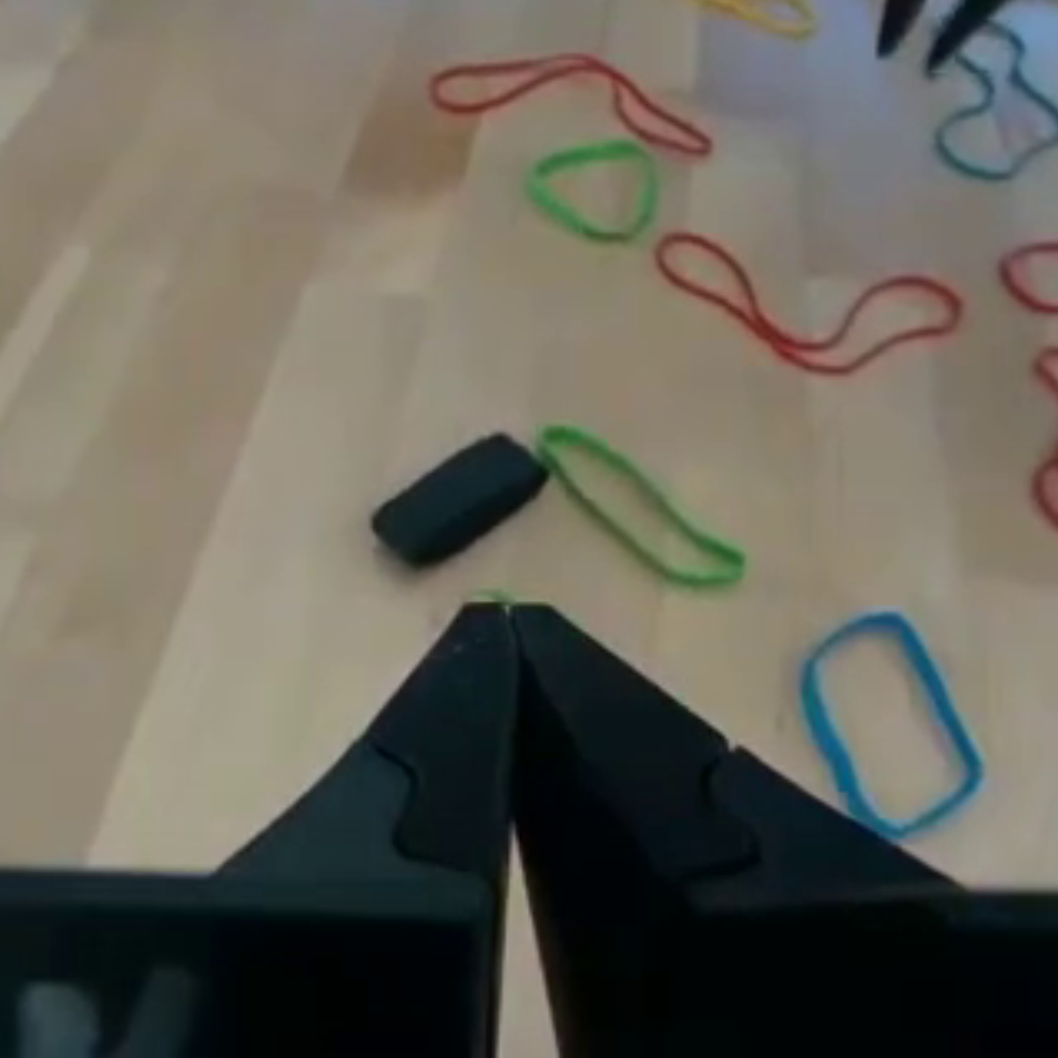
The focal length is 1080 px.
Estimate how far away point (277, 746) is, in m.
0.29
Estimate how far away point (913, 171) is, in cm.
47.2
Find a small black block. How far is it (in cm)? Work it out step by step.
Location: (484, 480)
Edge pixels: (436, 466), (484, 534)
Apparent size = sqrt((484 - 436)**2 + (534 - 466)**2) = 83 px
Real size ~ 2.6 cm
Depth = focal length * real size / apparent size = 1080 * 2.6 / 83 = 33.8 cm
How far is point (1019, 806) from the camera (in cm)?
29.5
